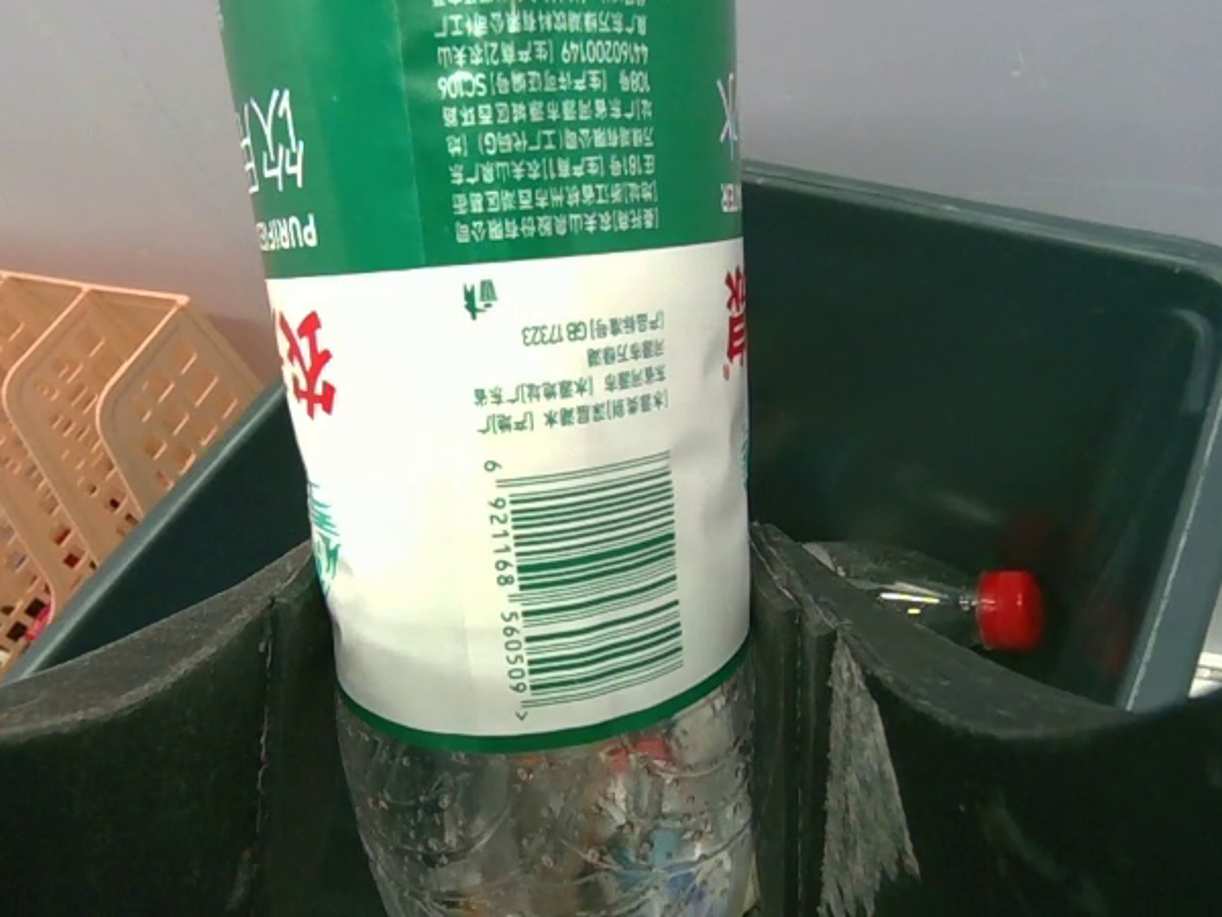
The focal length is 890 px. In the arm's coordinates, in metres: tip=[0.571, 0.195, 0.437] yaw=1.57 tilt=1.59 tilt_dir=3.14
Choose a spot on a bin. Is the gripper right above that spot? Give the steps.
Bin: at (1009, 378)
Going straight down, the gripper lands at: (550, 538)
Offset right in the picture ~ 0.121 m
Offset up in the picture ~ 0.128 m
Picture right, in the arm's axes = (cos(yaw), sin(yaw)) = (cos(1.57), sin(1.57)) = (0.001, 1.000)
Picture up, in the arm's axes = (-sin(yaw), cos(yaw)) = (-1.000, 0.001)
Move = offset right * picture right + offset up * picture up = 0.121 * (0.001, 1.000) + 0.128 * (-1.000, 0.001) = (-0.128, 0.121) m
New position = tip + move = (0.571, 0.195) + (-0.128, 0.121) = (0.443, 0.316) m
Distance to move = sqrt((-0.128)**2 + 0.121**2) = 0.176 m
Lined up (within 0.02 m)? 0.176 >= 0.02, so no
